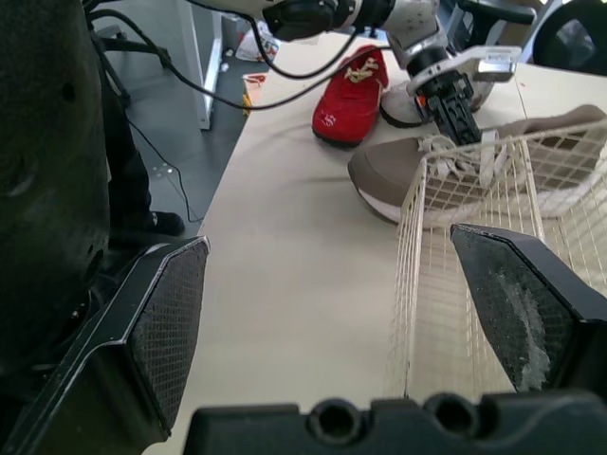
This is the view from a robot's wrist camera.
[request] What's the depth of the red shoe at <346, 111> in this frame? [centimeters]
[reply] Around 44.3 centimeters.
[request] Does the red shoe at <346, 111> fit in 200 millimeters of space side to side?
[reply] yes
